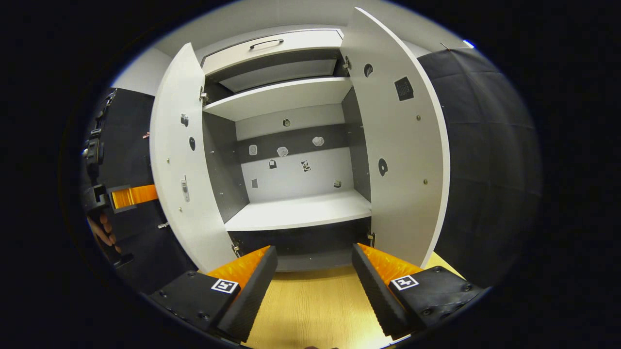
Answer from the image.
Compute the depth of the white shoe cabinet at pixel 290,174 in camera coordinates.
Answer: 67.4 cm.
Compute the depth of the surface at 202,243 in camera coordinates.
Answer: 30.6 cm.
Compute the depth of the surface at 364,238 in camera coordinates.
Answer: 52.2 cm.
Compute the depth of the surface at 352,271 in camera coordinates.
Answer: 51.2 cm.
